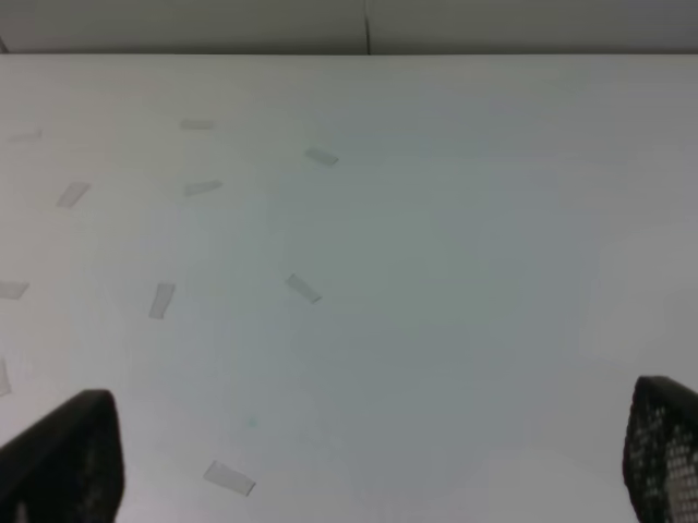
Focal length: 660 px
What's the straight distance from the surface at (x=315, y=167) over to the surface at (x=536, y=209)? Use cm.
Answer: approx. 17.8 centimetres
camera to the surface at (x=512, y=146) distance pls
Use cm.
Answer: approx. 54.7 centimetres
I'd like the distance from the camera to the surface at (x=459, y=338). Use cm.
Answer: approx. 43.1 centimetres
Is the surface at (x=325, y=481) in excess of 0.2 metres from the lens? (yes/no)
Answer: yes
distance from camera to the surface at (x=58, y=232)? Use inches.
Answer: approx. 20.1 inches
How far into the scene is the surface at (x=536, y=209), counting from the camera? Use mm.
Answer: approx. 500 millimetres
